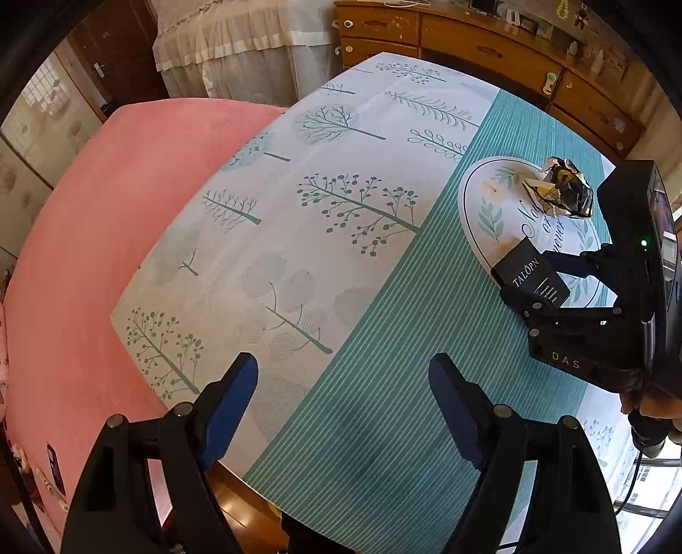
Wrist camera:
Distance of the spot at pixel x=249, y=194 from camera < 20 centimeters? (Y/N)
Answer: N
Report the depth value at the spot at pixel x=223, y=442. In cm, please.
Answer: I'd estimate 7.3 centimeters.
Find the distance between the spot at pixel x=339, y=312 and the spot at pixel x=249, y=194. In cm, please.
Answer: Best guess: 15.8 centimeters.
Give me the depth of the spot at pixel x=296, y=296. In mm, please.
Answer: Estimated at 209 millimeters.
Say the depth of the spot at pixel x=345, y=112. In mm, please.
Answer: Maybe 287 millimeters.
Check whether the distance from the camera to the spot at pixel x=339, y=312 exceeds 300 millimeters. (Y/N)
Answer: N
